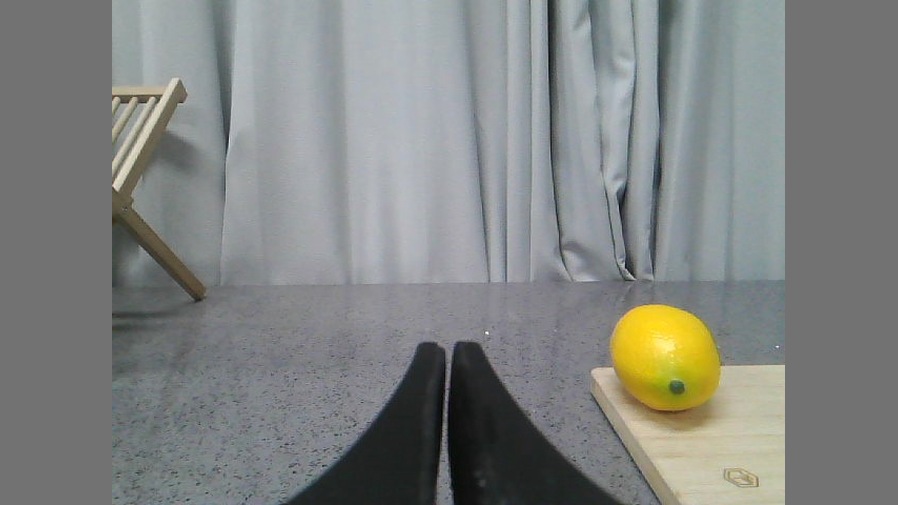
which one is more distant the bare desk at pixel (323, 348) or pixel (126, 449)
The bare desk at pixel (323, 348)
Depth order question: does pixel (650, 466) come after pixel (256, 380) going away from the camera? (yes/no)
No
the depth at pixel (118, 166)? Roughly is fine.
22in
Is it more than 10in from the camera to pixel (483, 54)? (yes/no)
Yes
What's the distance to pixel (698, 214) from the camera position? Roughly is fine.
29in
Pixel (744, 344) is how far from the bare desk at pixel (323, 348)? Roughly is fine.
16in
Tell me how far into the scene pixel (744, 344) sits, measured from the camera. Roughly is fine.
20in
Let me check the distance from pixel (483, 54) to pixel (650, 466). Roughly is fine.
22in
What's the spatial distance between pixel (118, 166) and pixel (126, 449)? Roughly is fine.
13in
